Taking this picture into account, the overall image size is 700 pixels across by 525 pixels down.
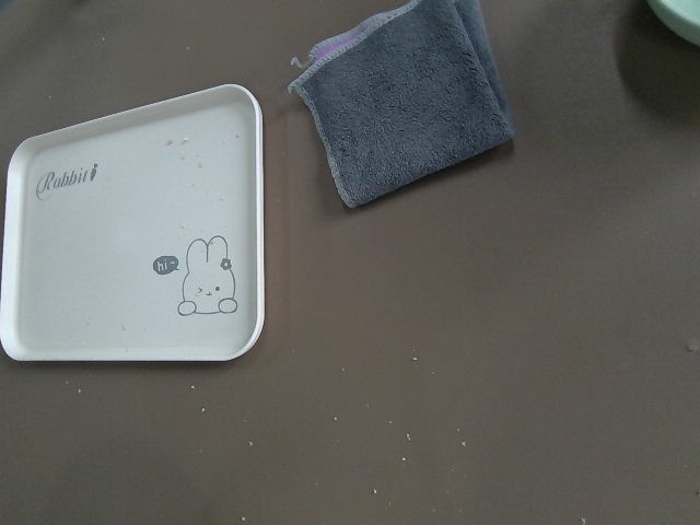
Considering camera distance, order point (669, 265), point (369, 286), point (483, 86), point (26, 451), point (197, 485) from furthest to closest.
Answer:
point (26, 451) > point (197, 485) > point (369, 286) > point (483, 86) > point (669, 265)

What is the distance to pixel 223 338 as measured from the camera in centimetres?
40.1

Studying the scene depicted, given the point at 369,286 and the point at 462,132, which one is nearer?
the point at 462,132

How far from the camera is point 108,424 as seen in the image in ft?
1.457

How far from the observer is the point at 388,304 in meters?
0.350

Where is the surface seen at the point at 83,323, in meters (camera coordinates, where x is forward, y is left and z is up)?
(0.467, 0.247, -0.058)

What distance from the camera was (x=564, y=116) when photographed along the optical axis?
1.036 ft

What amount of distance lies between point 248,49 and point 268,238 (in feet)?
0.538

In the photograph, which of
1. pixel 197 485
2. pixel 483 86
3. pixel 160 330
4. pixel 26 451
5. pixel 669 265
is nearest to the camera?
pixel 669 265

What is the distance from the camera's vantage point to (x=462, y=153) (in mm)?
327

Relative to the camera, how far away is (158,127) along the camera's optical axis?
454 millimetres

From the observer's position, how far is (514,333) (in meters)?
0.314

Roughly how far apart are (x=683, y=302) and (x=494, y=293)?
10.2cm

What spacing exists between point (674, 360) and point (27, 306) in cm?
54.7

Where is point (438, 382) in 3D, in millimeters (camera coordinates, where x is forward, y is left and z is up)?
(330, -57, -79)

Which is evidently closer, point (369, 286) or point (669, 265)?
point (669, 265)

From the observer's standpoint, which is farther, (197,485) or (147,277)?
(147,277)

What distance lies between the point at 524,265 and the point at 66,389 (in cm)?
42.1

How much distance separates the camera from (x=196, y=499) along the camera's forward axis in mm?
398

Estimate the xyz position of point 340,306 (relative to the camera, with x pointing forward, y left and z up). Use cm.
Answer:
(36.5, 0.8, -3.3)

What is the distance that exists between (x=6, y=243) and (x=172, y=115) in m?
0.228

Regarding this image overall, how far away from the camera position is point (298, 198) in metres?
0.389

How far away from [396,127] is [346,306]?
0.430 ft
